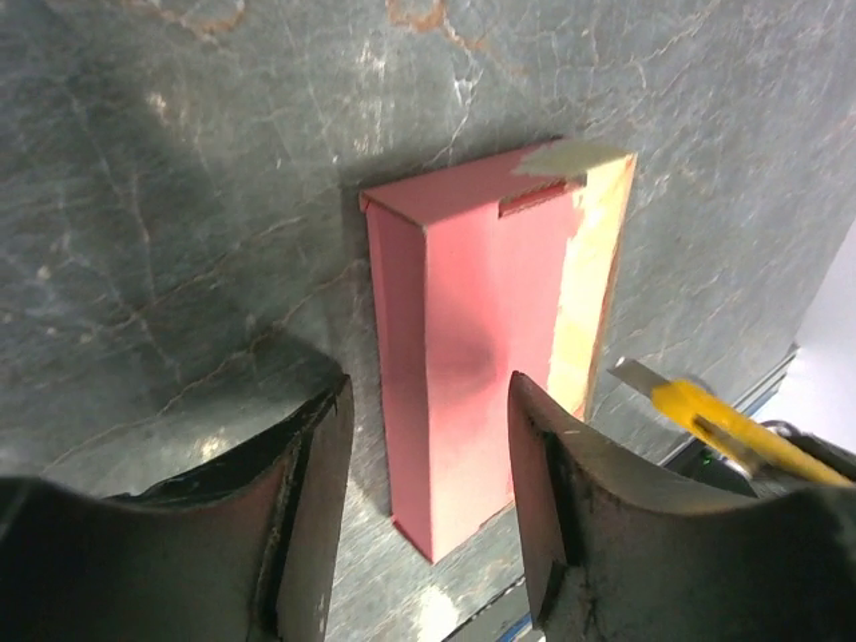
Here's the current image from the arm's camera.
**Question:** sideways move needed to align with the yellow utility knife?
**Answer:** Right by 102 millimetres.

**Question:** What distance along the pointing axis separates the jaws from the yellow utility knife?
**Answer:** About 21 millimetres.

